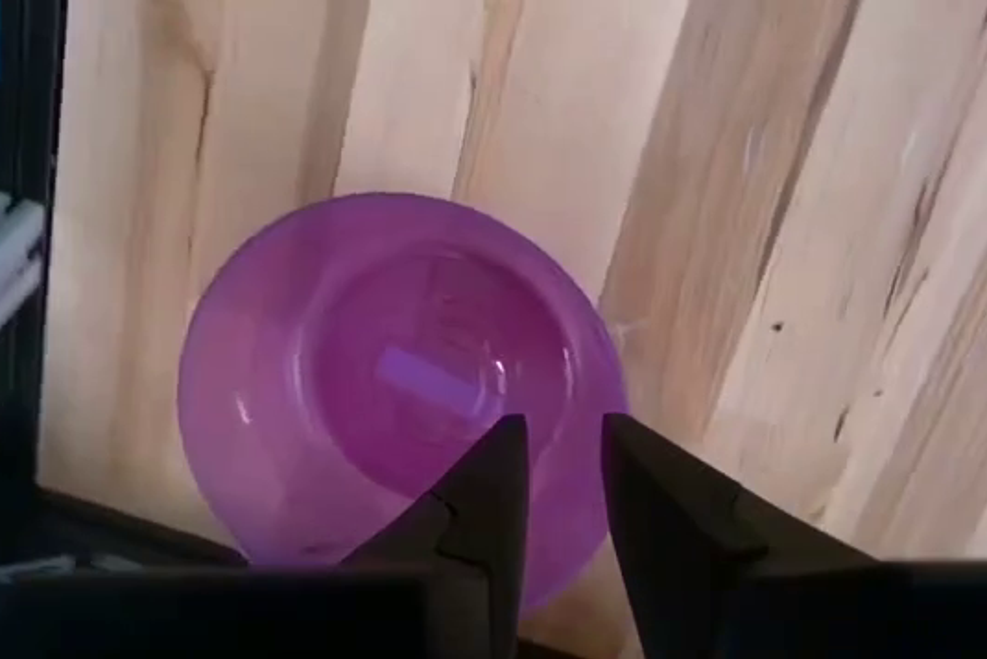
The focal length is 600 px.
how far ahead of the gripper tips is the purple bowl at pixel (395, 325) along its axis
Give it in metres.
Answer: Roughly 0.089 metres
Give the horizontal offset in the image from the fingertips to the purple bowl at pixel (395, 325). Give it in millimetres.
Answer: 48 millimetres to the left
